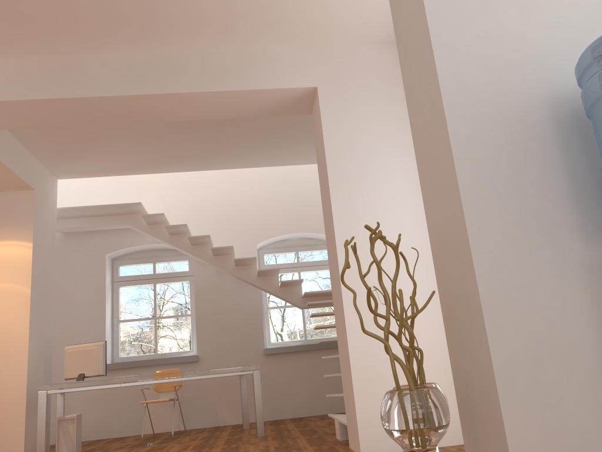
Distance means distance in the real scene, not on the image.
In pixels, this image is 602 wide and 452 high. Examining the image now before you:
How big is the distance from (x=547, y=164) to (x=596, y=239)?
29 cm

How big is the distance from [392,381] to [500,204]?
99.5 inches

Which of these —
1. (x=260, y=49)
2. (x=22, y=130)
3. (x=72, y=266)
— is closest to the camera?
(x=260, y=49)

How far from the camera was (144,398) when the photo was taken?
741 centimetres

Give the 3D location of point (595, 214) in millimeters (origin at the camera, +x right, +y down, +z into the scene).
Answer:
(968, -38, 1714)

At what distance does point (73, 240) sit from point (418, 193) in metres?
5.76

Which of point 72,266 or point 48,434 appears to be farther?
point 72,266

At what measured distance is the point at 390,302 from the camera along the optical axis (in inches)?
66.6

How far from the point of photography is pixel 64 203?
810cm

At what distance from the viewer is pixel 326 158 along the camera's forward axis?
4361 mm

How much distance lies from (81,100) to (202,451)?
131 inches

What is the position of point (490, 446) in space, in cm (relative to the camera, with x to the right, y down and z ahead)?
(58, 68, 161)

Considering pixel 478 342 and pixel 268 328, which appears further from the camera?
pixel 268 328

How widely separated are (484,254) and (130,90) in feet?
11.9

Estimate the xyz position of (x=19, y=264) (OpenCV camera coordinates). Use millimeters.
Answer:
(-3194, 436, 5908)

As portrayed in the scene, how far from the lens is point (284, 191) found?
27.7 feet

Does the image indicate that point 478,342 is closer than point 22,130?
Yes

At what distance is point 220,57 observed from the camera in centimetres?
455

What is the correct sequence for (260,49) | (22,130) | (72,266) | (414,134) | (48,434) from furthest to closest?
1. (72,266)
2. (48,434)
3. (22,130)
4. (260,49)
5. (414,134)

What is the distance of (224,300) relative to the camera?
7884mm

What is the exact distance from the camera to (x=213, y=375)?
5661mm

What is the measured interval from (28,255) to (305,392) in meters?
4.15

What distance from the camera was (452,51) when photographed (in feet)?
6.06
